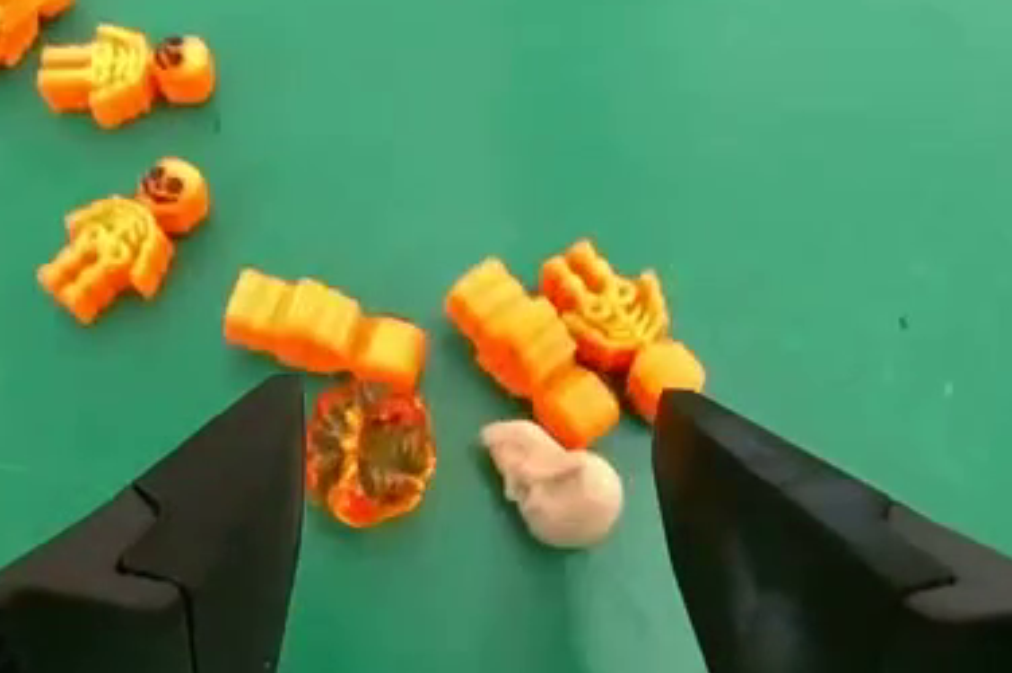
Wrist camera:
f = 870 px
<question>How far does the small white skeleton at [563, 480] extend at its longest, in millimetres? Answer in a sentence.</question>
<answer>At its longest, the small white skeleton at [563, 480] measures roughly 21 mm.</answer>
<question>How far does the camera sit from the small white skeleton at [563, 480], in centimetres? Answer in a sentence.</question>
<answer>The range from the camera to the small white skeleton at [563, 480] is 14.0 cm.</answer>
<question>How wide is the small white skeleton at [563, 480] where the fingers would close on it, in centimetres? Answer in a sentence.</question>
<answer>A grasp on the small white skeleton at [563, 480] requires a jaw opening of about 1.4 cm.</answer>
